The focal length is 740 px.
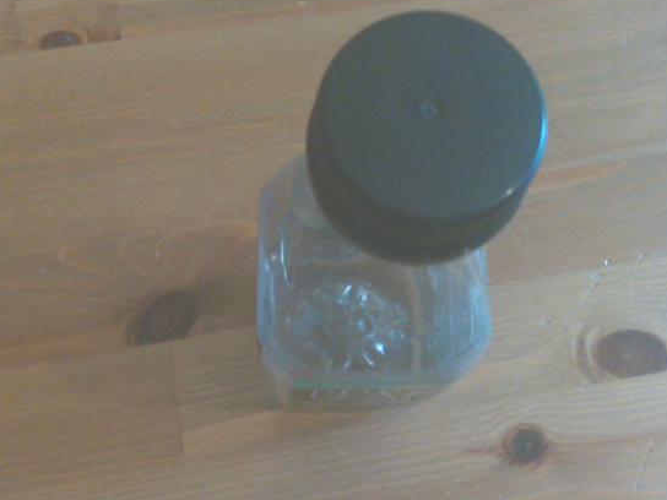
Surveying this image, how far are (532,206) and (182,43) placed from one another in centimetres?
17.0

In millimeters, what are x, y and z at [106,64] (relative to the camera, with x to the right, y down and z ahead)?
(-100, -82, 326)

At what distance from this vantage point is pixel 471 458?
0.965 feet

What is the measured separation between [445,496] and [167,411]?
0.113 metres

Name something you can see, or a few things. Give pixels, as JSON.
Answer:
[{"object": "cap", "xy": [426, 132]}]

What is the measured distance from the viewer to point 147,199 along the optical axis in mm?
312

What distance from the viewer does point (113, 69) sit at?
32.6 centimetres

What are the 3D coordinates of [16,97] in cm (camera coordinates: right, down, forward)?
(-13.7, -6.6, 31.9)

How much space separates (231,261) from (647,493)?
0.188 meters

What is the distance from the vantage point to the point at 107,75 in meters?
0.325

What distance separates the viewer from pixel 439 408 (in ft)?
0.978

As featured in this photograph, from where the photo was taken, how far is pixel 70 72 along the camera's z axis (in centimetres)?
32.4

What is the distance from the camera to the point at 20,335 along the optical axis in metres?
0.295

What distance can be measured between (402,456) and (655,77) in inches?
7.97

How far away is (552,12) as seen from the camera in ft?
1.138
